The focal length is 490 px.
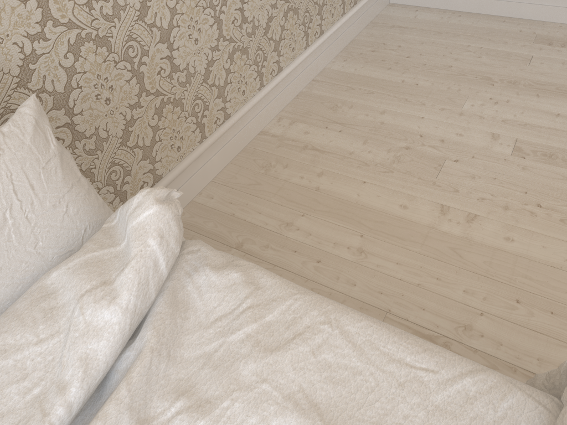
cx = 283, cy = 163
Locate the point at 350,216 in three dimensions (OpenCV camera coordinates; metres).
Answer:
(0.21, 0.17, 1.55)

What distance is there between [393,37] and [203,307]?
207 centimetres

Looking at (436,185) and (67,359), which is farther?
(436,185)

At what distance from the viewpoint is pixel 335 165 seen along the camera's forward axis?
1753mm

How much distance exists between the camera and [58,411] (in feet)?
1.96

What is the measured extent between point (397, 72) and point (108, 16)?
4.58 ft

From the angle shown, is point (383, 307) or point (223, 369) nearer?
point (223, 369)

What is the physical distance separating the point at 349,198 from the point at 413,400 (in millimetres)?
1007

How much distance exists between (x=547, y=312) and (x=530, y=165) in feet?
1.94

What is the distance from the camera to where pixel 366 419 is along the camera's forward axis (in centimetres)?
61

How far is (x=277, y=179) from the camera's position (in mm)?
1727

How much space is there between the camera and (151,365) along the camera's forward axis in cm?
65

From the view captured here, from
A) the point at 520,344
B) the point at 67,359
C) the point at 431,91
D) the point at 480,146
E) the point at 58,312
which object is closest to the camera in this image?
the point at 67,359

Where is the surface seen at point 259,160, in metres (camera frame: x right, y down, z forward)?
(-0.09, -0.01, 1.82)

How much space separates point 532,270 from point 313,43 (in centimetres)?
130

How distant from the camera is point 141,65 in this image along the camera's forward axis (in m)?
1.34

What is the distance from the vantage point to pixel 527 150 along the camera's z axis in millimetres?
1719

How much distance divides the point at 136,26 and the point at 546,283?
50.4 inches

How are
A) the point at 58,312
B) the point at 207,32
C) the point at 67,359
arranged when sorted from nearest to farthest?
1. the point at 67,359
2. the point at 58,312
3. the point at 207,32

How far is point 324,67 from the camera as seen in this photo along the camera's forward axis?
231 centimetres

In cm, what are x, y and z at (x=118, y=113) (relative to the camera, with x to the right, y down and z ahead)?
(-44, -13, 131)

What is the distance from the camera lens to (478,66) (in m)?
2.20

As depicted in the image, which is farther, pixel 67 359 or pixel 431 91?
pixel 431 91
